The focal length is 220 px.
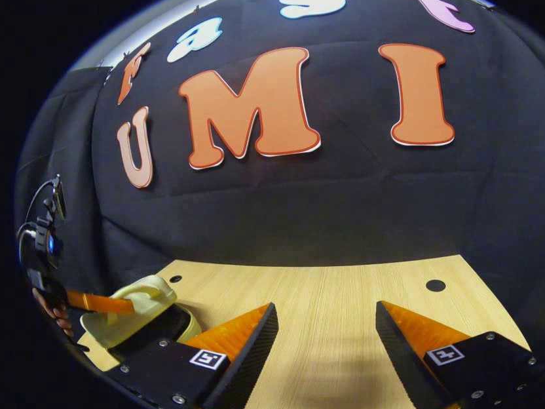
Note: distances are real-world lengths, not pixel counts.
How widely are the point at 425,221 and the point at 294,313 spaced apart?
404 mm

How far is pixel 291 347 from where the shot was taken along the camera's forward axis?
31.9 cm

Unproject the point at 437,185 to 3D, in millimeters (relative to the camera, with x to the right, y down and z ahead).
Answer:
(363, -57, 364)

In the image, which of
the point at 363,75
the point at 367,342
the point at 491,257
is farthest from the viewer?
the point at 491,257

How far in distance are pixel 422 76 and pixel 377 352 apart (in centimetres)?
63.1

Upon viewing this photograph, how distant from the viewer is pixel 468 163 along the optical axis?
1.022 ft

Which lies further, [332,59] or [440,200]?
[440,200]

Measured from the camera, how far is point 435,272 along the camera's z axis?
39.2 cm

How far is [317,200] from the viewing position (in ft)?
1.559

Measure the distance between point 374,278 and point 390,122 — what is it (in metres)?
0.427

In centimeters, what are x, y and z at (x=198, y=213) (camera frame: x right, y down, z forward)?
(-22.7, 2.7, 60.8)

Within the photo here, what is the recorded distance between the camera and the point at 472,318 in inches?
8.28

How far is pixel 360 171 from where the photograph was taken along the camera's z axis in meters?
0.414

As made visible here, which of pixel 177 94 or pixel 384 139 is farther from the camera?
pixel 177 94

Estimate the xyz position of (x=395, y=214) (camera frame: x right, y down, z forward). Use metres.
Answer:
(0.283, 0.023, 0.428)

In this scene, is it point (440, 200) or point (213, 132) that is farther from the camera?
point (213, 132)

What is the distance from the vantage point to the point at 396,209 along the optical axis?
42.2 cm

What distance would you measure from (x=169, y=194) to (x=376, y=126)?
0.610 meters

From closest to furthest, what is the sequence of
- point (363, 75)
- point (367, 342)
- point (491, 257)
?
point (367, 342) → point (363, 75) → point (491, 257)

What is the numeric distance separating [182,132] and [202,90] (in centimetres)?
13.6

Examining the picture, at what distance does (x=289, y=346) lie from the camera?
1.061 feet

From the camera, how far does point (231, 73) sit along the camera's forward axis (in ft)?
1.350

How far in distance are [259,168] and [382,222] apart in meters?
0.325
